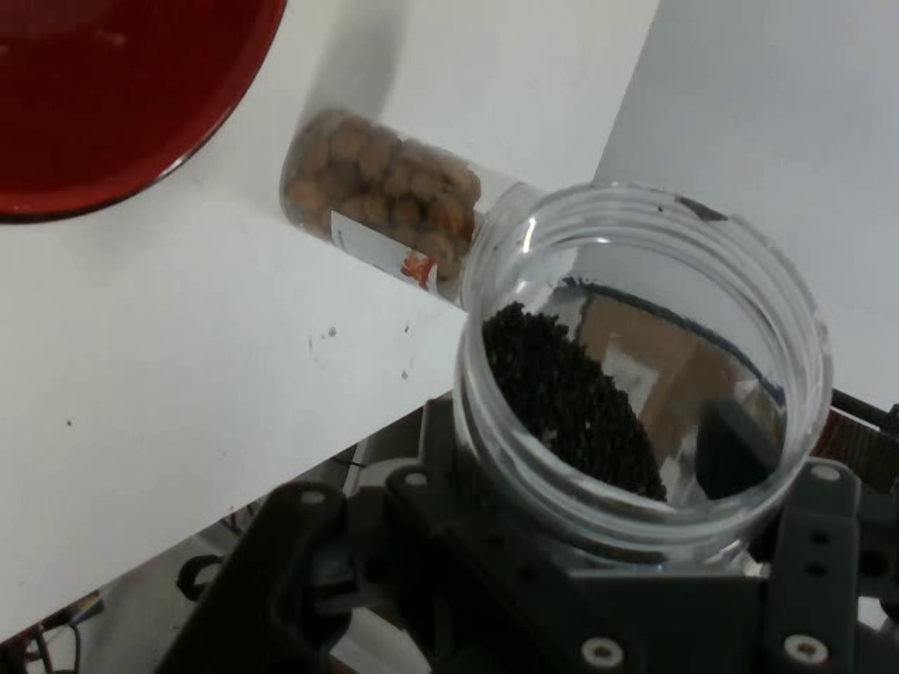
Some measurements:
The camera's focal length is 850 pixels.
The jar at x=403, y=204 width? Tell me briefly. Just about 6.0 cm.
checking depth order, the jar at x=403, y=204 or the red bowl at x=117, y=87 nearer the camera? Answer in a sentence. The nearer one is the red bowl.
